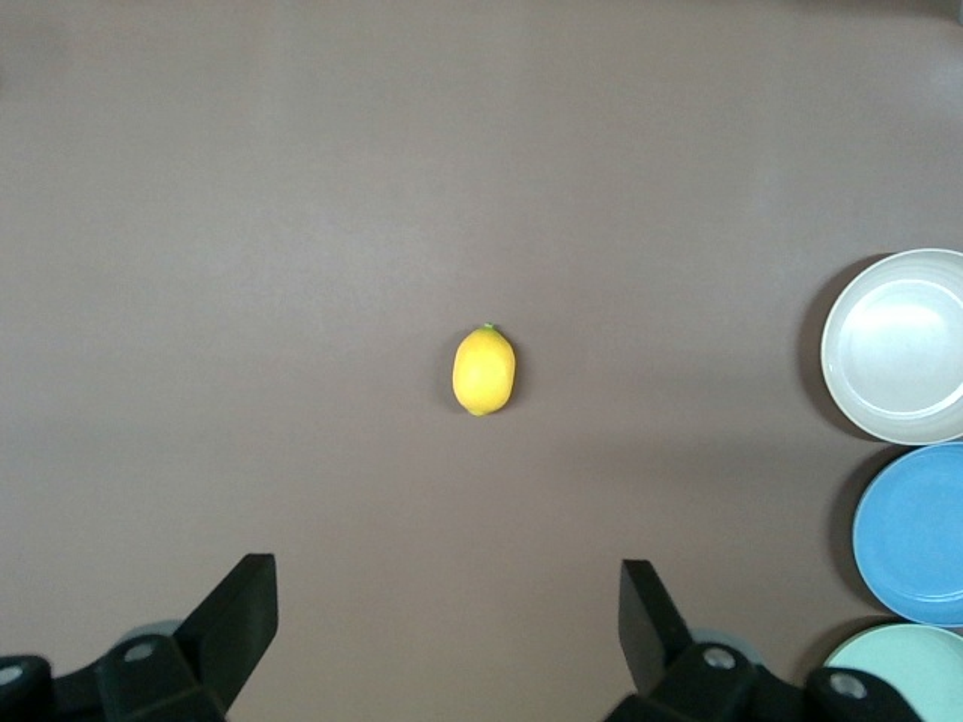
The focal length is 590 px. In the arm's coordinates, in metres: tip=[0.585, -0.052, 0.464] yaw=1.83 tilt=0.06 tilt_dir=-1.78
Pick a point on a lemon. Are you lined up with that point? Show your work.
Lemon: at (483, 375)
Spot straight below the gripper: (499, 403)
Offset right in the picture ≈ -0.015 m
Offset up in the picture ≈ 0.030 m
Picture right, in the arm's axes = (cos(yaw), sin(yaw)) = (cos(1.83), sin(1.83)) = (-0.256, 0.967)
Picture up, in the arm's axes = (-sin(yaw), cos(yaw)) = (-0.967, -0.256)
Move = offset right × picture right + offset up × picture up = -0.015 × (-0.256, 0.967) + 0.030 × (-0.967, -0.256) = (-0.025, -0.022) m
Target = tip + move = (0.585, -0.052) + (-0.025, -0.022) = (0.560, -0.074) m
Length of the move = √((-0.025)² + (-0.022)²) = 0.033 m
Lined up (within 0.02 m)? 0.033 ≥ 0.02, so no
